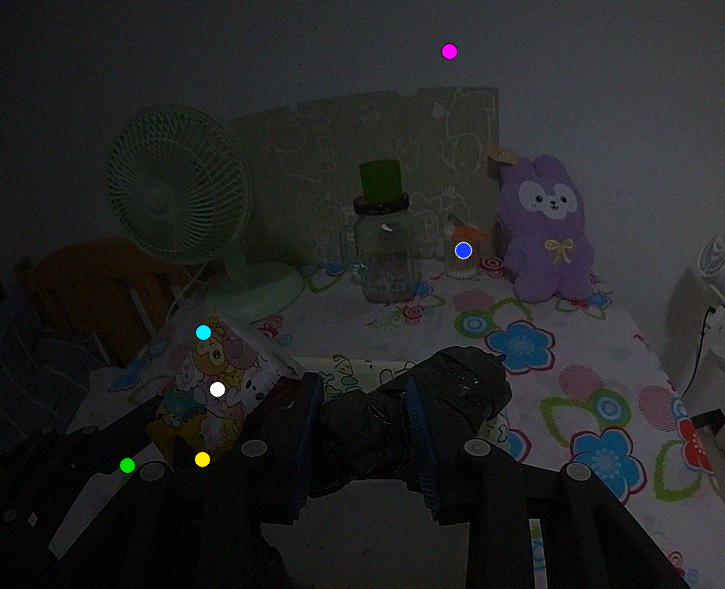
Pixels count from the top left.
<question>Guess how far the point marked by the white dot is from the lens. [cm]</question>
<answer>12.5 cm.</answer>
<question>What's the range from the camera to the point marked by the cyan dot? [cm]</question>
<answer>13.5 cm from the camera.</answer>
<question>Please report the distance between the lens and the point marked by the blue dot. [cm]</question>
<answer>I'd say 47.2 cm.</answer>
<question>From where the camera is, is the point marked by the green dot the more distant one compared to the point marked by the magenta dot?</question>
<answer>no</answer>
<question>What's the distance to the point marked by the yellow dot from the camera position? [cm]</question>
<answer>Roughly 11.9 cm from the viewpoint.</answer>
